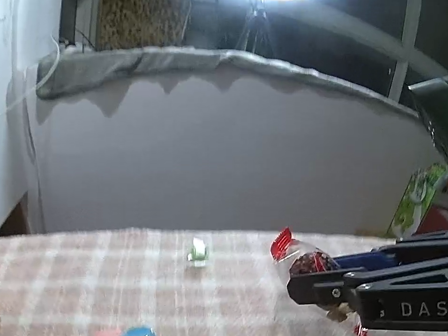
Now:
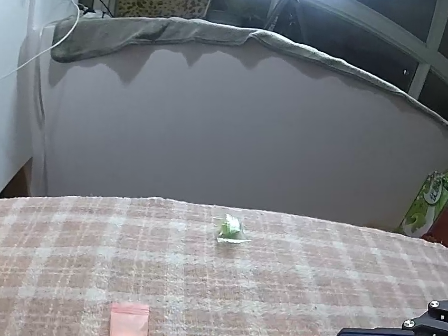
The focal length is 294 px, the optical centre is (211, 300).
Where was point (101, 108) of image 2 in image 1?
[87, 141]
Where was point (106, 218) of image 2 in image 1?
[90, 252]
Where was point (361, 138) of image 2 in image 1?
[340, 146]
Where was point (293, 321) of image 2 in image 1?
[252, 331]
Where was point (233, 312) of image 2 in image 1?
[197, 327]
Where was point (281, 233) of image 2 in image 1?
[246, 251]
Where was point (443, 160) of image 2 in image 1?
[426, 157]
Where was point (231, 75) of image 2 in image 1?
[206, 99]
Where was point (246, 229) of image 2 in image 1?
[214, 251]
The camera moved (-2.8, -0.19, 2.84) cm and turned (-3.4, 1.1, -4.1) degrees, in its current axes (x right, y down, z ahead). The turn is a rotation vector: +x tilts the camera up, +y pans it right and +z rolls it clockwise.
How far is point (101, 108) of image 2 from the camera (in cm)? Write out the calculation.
In image 1: (87, 141)
Lens distortion: too large to triangulate
Estimated depth ≈ 49.2 cm
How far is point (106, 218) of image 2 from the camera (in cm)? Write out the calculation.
In image 1: (90, 252)
Lens distortion: too large to triangulate
Estimated depth ≈ 21.4 cm
